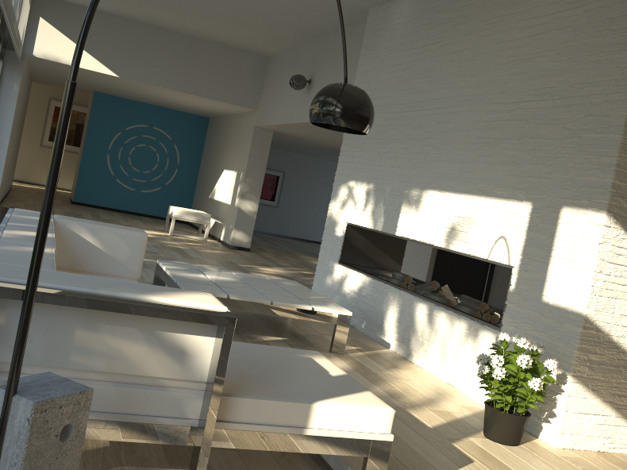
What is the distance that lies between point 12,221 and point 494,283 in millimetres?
7398

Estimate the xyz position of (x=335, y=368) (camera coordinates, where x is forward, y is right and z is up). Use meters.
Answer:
(2.97, 0.09, -0.56)

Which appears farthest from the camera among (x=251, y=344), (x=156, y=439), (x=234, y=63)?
(x=234, y=63)

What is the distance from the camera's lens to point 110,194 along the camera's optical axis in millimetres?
13597

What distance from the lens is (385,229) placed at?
6004 mm

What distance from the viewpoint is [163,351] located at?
2214 mm

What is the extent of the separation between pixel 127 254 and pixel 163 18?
635 cm

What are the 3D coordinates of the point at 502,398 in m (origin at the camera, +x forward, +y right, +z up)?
(3.70, 0.98, -0.85)

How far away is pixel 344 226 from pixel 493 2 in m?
2.56

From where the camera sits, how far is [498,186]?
15.2 feet

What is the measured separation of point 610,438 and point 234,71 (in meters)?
8.18

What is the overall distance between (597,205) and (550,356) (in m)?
0.88

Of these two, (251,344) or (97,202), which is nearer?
(251,344)

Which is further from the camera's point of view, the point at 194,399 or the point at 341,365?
the point at 341,365

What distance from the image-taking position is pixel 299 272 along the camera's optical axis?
9672 millimetres

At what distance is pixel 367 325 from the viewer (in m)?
6.03

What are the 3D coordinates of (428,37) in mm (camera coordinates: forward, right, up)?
(5863, 968, 1654)

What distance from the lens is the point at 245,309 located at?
15.6 feet

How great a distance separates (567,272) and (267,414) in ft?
7.39

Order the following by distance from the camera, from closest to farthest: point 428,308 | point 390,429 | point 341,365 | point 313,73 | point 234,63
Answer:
point 390,429
point 341,365
point 428,308
point 313,73
point 234,63

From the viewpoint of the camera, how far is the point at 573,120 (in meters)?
4.09

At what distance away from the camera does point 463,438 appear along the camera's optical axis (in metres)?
3.65
